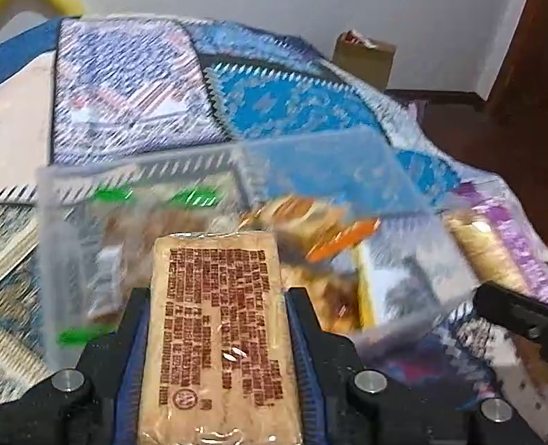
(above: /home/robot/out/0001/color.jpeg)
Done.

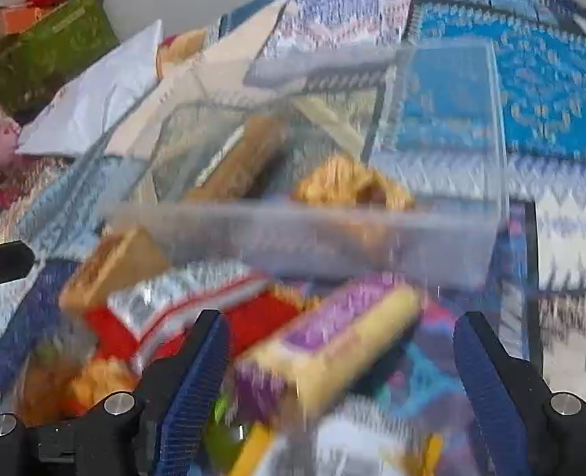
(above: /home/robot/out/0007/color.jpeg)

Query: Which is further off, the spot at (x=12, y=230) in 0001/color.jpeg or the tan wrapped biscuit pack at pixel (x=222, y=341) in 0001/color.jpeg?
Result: spot at (x=12, y=230) in 0001/color.jpeg
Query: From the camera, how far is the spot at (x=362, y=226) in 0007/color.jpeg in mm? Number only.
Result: 211
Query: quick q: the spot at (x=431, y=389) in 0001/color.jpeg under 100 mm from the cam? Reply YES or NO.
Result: NO
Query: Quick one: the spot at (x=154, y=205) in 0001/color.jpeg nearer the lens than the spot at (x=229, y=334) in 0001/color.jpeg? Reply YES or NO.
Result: NO
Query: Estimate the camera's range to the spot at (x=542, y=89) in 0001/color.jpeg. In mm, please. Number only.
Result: 1709
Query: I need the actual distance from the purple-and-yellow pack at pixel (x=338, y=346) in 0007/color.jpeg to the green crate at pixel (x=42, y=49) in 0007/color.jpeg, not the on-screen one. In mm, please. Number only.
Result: 1590
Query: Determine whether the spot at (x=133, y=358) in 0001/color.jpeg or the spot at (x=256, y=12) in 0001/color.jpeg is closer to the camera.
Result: spot at (x=133, y=358) in 0001/color.jpeg
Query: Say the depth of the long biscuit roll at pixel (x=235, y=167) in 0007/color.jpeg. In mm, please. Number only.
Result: 313
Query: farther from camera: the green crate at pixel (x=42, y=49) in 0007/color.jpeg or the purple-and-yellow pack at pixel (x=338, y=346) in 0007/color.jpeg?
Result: green crate
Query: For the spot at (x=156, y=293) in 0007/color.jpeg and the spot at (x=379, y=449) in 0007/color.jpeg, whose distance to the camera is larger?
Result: spot at (x=156, y=293) in 0007/color.jpeg
